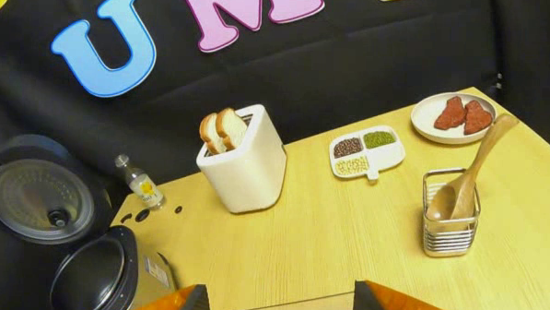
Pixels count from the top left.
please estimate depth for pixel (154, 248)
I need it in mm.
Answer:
That's 621 mm.
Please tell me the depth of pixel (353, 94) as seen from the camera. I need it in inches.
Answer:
About 31.6 in.
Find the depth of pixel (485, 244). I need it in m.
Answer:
It's about 0.320 m away.
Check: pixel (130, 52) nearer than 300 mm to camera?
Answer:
no
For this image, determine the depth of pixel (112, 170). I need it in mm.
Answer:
Roughly 901 mm from the viewpoint.
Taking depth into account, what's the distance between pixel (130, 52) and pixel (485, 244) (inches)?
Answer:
Just about 36.1 in.
